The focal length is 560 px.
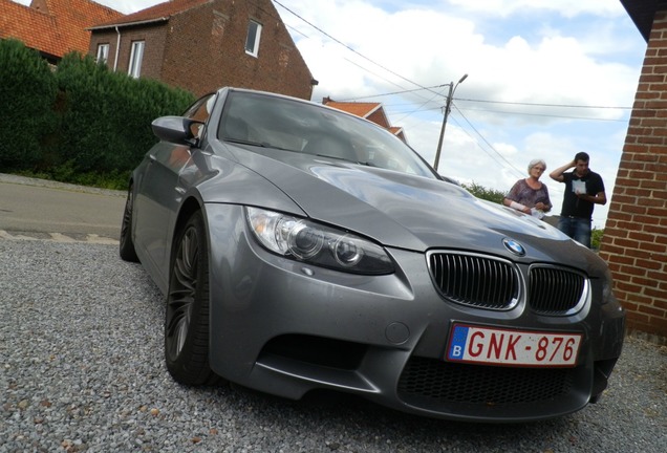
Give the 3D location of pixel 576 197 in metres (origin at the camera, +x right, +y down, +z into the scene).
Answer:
(2.59, -0.31, 5.93)

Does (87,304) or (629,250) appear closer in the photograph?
(87,304)

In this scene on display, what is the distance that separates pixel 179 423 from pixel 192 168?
1.30 m

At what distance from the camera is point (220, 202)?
7.00 ft

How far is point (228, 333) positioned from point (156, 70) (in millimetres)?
21251

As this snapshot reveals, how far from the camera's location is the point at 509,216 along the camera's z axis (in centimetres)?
258

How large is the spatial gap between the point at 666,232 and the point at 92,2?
32.8 meters

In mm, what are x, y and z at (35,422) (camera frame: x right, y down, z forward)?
(-963, 631, 1792)

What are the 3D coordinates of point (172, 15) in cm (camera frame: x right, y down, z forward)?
(-599, -787, 2067)

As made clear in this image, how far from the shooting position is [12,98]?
10.5 metres

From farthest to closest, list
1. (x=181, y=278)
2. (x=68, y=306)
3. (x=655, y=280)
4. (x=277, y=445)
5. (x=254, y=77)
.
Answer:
(x=254, y=77)
(x=655, y=280)
(x=68, y=306)
(x=181, y=278)
(x=277, y=445)

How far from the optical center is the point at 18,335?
8.24 feet

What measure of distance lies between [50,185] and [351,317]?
405 inches

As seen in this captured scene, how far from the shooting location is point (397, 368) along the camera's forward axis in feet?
5.92

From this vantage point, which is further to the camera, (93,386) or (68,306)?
(68,306)

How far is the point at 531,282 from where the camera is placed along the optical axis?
6.61 feet

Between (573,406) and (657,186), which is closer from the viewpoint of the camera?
(573,406)

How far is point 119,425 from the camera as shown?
1849 mm

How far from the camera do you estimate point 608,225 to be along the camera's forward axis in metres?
5.07

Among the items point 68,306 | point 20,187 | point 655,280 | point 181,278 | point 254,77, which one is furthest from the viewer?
point 254,77

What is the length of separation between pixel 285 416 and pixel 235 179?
3.10 ft

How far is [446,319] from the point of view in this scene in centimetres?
181

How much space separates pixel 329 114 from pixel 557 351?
2.07m
